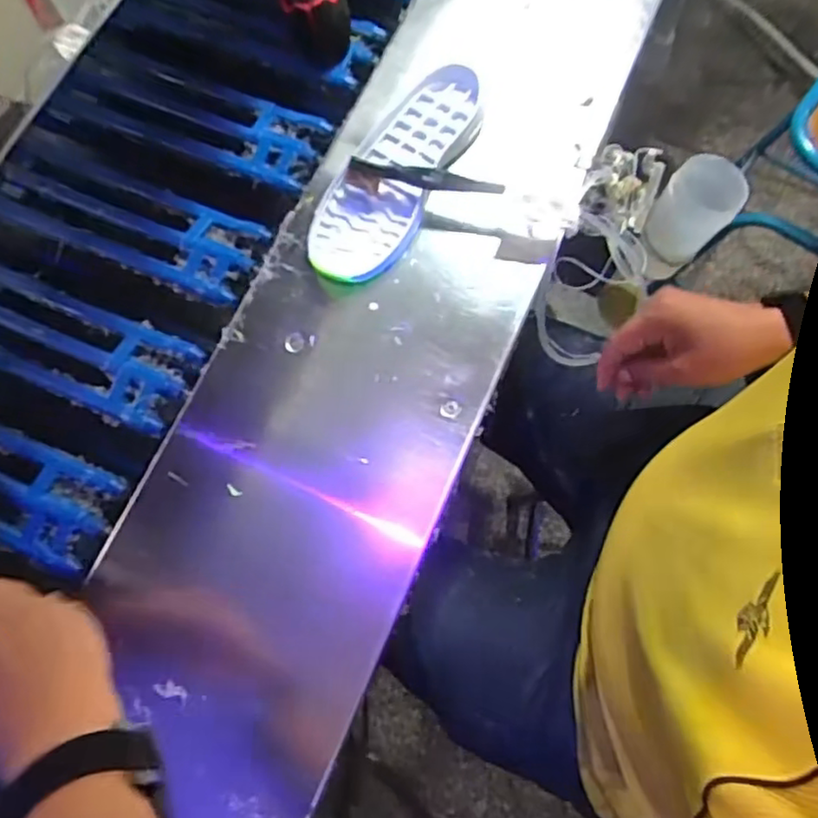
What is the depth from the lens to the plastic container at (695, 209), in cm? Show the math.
Opposite edges: (646, 272), (744, 174)
Actual span across the view ≈ 14.3 cm
Span in pixels = √((744 - 646)² + (272 - 174)²) = 139 px
Focal length ≈ 650 px
Depth = focal length × actual span / span in pixels = 650 × 14.3 / 139 = 66.9 cm
